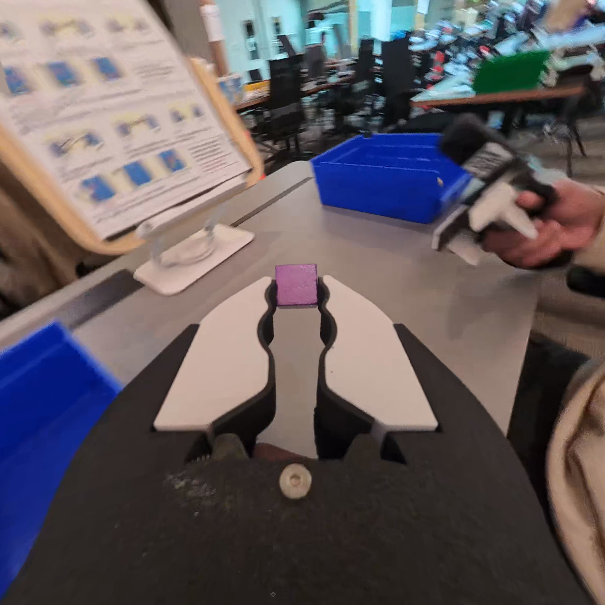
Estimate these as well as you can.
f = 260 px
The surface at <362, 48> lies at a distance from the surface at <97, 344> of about thirteen feet.
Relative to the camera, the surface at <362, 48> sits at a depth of nine feet.
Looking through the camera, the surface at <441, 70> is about fourteen feet away.
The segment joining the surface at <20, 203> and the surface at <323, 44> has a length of eleven feet.
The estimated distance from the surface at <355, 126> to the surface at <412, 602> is fifteen feet.
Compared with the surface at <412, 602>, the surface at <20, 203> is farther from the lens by four feet.
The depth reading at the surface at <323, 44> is nine feet.
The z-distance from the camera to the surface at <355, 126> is twelve feet.
